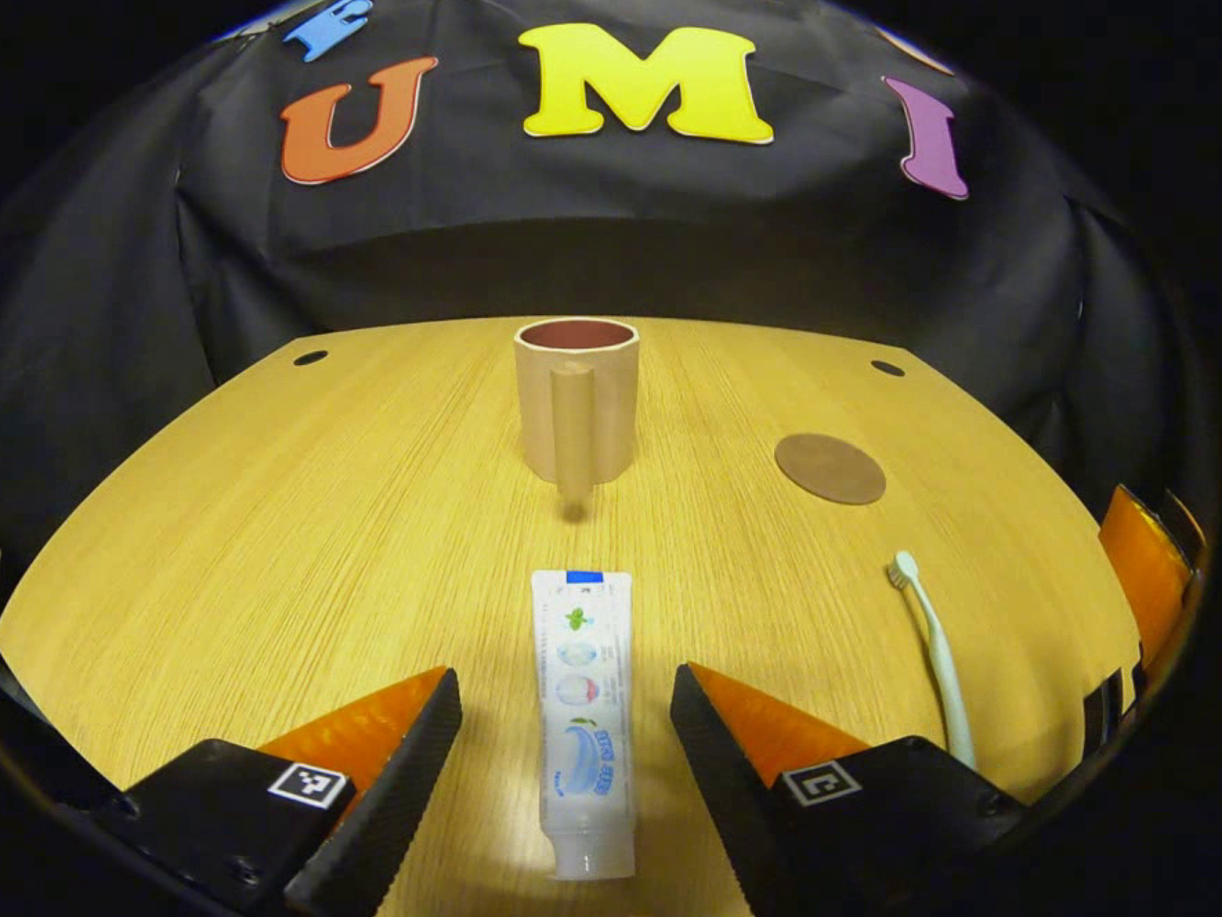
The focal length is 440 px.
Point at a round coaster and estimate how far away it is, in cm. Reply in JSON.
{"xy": [825, 465], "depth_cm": 28.6}
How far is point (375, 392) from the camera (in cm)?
40.4
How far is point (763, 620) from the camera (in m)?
0.190
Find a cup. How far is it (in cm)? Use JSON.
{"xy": [572, 350], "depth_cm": 21.5}
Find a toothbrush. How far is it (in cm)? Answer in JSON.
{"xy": [904, 571], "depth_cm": 18.9}
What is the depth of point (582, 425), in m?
0.211
